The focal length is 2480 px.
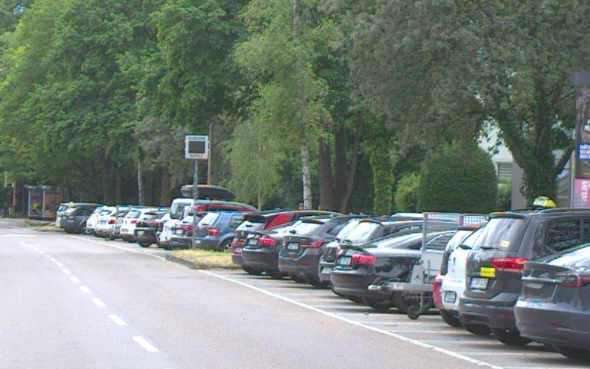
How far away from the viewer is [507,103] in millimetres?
54299

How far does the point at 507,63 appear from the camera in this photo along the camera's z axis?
4780 centimetres

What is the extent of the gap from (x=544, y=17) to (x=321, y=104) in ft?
55.3

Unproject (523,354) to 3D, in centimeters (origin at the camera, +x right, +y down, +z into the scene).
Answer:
(252, 187, 2756)

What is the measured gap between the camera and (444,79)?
52264 millimetres

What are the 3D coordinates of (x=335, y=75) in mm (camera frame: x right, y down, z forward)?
(1055, -2850, 65537)

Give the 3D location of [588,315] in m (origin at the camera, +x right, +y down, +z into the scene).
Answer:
(3.01, 1.33, 25.52)

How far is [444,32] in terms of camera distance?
47.9 meters

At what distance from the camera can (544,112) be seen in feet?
175

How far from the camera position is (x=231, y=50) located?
7441 centimetres

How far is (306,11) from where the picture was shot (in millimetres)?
65922

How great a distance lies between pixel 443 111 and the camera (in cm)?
5239

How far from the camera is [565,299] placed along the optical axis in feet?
84.8
